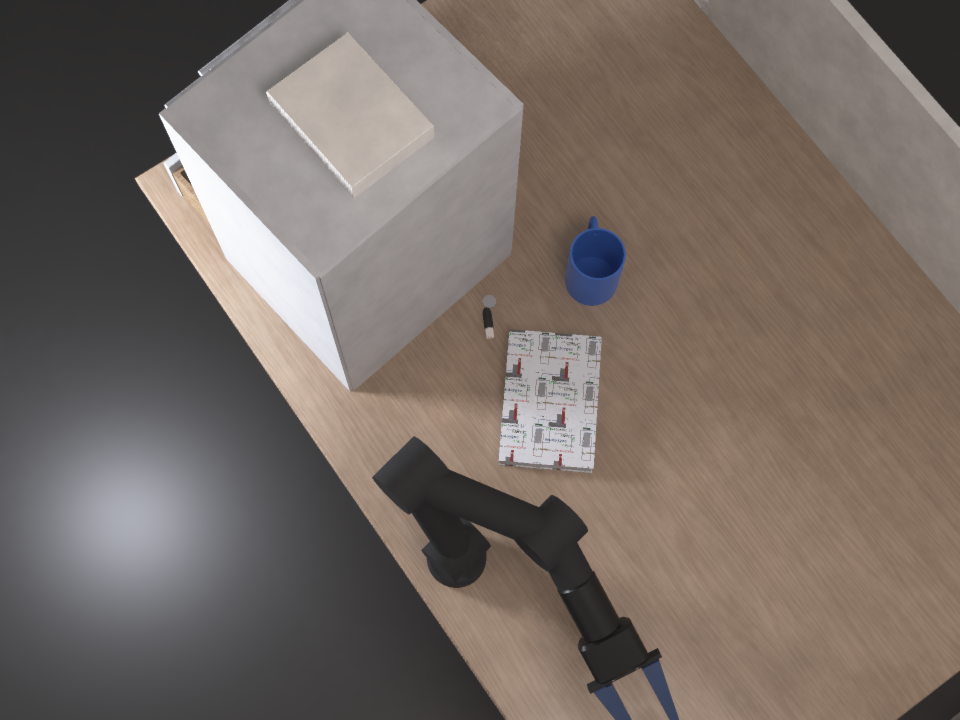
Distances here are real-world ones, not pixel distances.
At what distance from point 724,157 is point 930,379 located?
0.469m

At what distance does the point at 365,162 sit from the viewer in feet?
5.274

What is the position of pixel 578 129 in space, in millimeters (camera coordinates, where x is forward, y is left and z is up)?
(2193, -157, 368)

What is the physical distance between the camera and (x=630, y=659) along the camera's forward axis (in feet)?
5.731

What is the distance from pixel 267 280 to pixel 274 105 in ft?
1.131

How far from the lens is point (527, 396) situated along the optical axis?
2.032 metres

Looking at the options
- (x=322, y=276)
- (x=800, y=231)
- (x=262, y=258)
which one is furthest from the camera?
(x=800, y=231)

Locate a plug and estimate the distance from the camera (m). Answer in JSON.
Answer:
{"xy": [488, 323], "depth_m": 2.081}

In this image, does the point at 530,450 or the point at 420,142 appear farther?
the point at 530,450

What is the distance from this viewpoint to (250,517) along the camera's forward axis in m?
2.612

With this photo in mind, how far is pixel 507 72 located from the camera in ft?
7.288

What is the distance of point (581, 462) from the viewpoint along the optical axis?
2.004m

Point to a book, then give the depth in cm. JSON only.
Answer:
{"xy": [550, 401], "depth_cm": 203.1}

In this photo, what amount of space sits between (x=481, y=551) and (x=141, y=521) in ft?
3.171

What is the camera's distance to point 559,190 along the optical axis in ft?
7.092

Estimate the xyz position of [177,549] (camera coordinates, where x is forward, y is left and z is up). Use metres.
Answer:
(2.593, 0.571, -0.358)

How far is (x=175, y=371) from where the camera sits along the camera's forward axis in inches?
106.09

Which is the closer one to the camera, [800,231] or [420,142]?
[420,142]

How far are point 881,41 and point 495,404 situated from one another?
2.467ft
